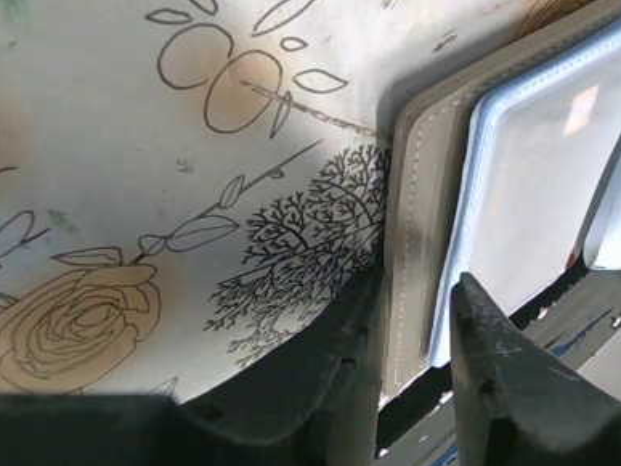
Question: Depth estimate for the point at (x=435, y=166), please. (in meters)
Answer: Maybe 0.125 meters.

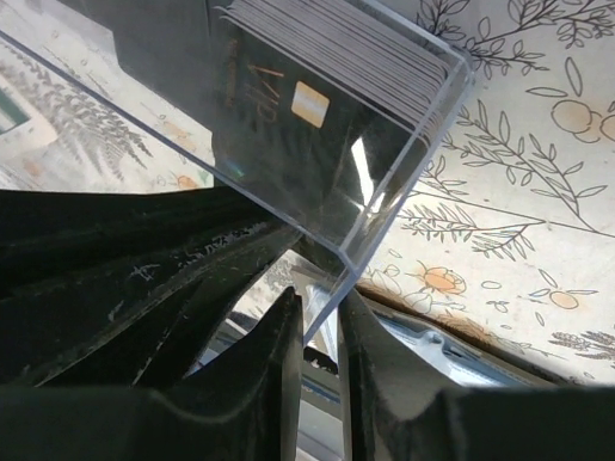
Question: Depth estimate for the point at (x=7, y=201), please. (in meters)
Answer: Maybe 0.107 meters.

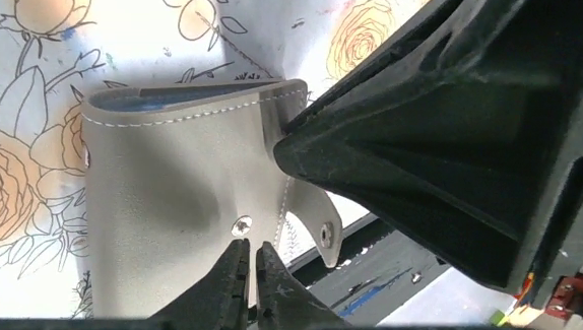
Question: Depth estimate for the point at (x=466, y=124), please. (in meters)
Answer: Maybe 0.094 meters.

